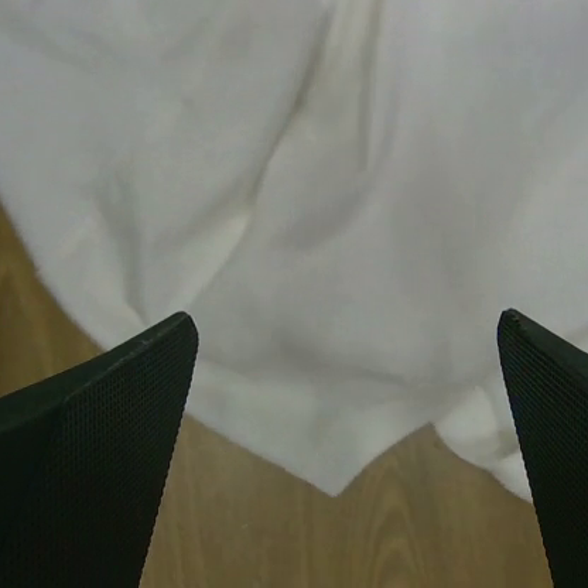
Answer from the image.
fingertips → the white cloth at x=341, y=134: 111 mm
